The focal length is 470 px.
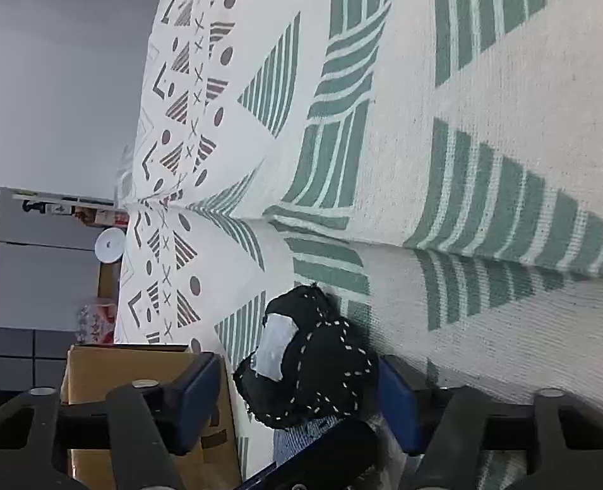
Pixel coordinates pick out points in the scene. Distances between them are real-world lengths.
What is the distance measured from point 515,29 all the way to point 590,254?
6.2cm

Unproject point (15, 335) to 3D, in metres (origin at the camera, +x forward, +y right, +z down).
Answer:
(2.590, -1.832, 0.577)

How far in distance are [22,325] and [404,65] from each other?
8.659 ft

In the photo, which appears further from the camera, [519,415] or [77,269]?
[77,269]

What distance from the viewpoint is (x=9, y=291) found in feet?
7.103

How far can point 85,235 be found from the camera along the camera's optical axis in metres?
2.388

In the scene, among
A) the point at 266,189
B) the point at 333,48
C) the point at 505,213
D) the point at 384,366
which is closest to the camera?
the point at 505,213

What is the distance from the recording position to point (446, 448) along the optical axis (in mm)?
70

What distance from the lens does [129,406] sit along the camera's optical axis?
83mm

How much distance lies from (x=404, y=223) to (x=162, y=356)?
17.9 centimetres

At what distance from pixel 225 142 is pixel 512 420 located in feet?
0.841

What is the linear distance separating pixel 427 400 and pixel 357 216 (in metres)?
0.071

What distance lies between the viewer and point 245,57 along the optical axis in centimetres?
28.2

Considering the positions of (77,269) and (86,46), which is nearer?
(86,46)

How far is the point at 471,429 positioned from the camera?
0.076 metres

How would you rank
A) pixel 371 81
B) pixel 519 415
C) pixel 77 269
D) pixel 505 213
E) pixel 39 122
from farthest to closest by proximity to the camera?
pixel 77 269, pixel 39 122, pixel 371 81, pixel 505 213, pixel 519 415

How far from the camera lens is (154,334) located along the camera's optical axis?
40.6 centimetres

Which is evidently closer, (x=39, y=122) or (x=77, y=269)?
(x=39, y=122)

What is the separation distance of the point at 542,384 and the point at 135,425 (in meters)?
0.089

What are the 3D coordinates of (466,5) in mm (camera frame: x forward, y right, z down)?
(120, 49, -71)

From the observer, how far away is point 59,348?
9.038ft

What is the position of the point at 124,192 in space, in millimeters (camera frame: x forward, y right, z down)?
(1251, -493, -148)

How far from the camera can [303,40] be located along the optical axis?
21.9 cm
